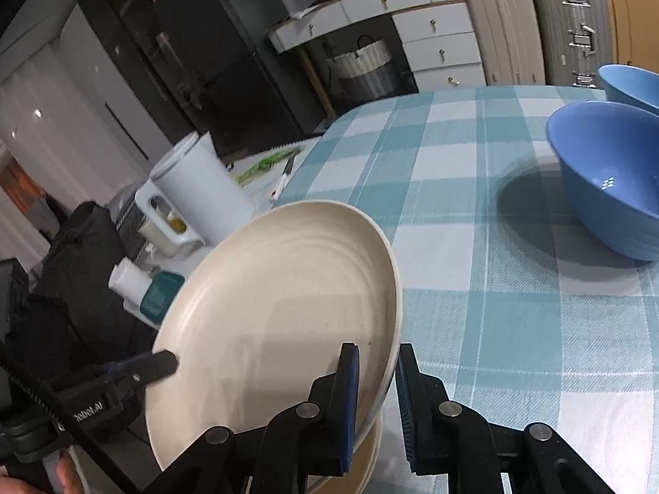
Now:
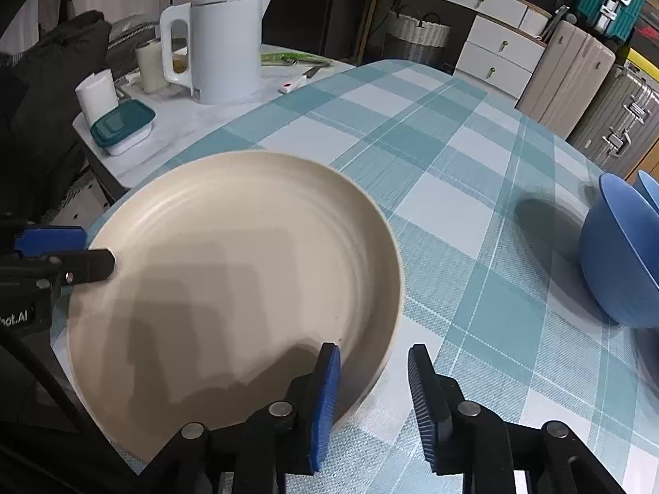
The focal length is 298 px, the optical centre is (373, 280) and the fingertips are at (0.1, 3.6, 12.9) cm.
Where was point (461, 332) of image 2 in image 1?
[471, 370]
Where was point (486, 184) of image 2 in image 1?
[459, 199]
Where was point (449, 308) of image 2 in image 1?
[453, 354]
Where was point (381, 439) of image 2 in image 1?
[421, 489]
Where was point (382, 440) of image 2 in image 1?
[422, 489]
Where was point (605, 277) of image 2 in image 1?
[605, 232]
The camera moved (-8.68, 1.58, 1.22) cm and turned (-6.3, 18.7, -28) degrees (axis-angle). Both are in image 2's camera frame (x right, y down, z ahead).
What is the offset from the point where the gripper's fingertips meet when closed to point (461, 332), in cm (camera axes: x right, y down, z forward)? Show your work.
In image 1: (471, 370)
Lens distortion: small
With the camera's turn undone = (471, 370) rotated by (6.3, -18.7, 28) degrees = (330, 345)
Parallax in x = 330 − 461 = -131 px
Pixels from centre = 330 − 373 = -43 px
Depth = (focal length × move right − pixels from centre × move ahead) / parallax = (298 × (-8.68) − (-43) × 1.22) / (-131) = (-2586.64 − (-52.46)) / (-131) = -2534.18 / (-131) = 19.3 cm
Right of the camera ≈ 6.0 cm
Down from the camera ≈ 3.5 cm
From the fingertips = (right, down, depth) − fingertips = (6.0, 3.5, 19.3) − (0.1, 3.6, 12.9) = (5.9, -0.1, 6.4) cm
Between the fingers? no
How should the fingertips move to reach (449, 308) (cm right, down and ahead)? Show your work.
In image 1: (453, 354)
Lens distortion: small
With the camera's turn undone = (453, 354) rotated by (6.3, -18.7, 28) degrees = (322, 325)
Parallax in x = 322 − 449 = -127 px
Pixels from centre = 322 − 373 = -51 px
Depth = (focal length × move right − pixels from centre × move ahead) / parallax = (298 × (-8.68) − (-51) × 1.22) / (-127) = (-2586.64 − (-62.22)) / (-127) = -2524.42 / (-127) = 19.9 cm
Right of the camera ≈ 5.3 cm
Down from the camera ≈ 1.9 cm
From the fingertips = (right, down, depth) − fingertips = (5.3, 1.9, 19.9) − (0.1, 3.6, 12.9) = (5.2, -1.7, 7.0) cm
Between the fingers? no
